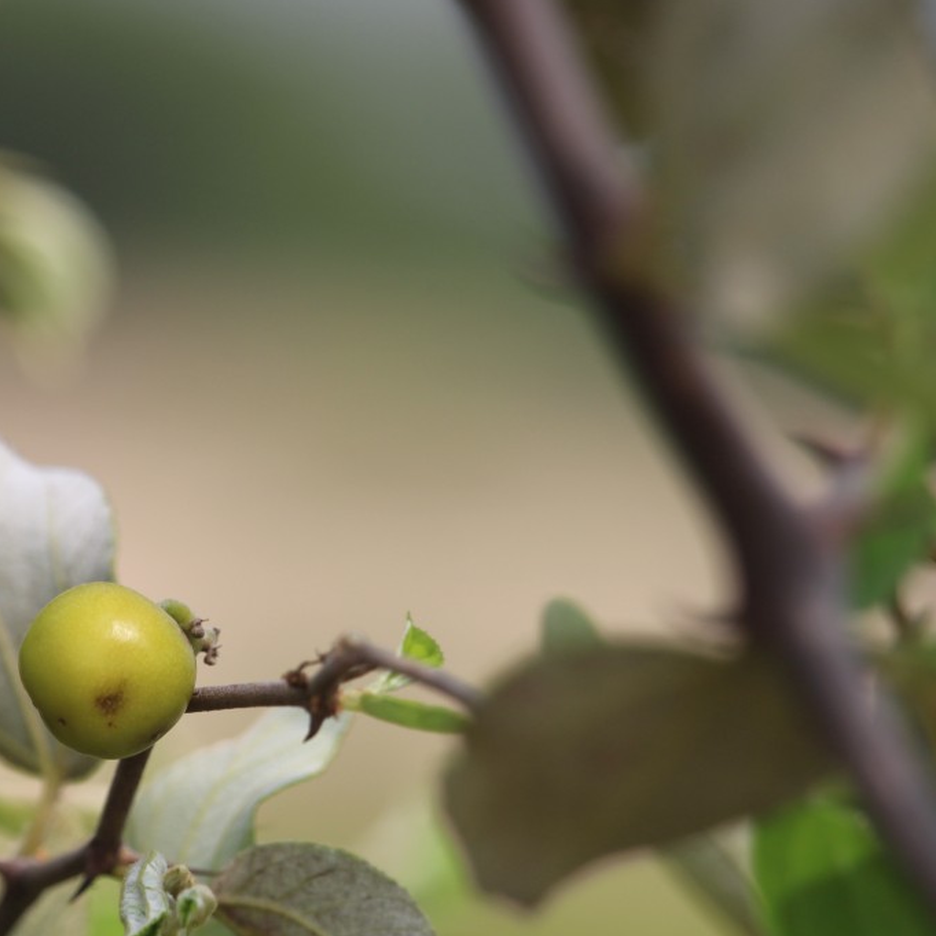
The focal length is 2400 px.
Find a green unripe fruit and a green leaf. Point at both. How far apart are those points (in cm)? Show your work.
Green unripe fruit: pixel (106, 670), depth: about 21.5 cm
Green leaf: pixel (620, 758), depth: about 19.7 cm
Offset in the image plane: about 4.4 cm
Depth offset = 21.5 - 19.7 = 1.8 cm
Distance = sqrt(offset in the image plane^2 + depth offset^2) = sqrt(4.4^2 + 1.8^2) = 4.8 cm
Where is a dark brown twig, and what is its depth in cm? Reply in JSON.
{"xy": [30, 892], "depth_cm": 24.9}
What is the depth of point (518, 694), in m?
0.195
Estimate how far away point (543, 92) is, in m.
0.183
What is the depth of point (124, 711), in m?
0.217
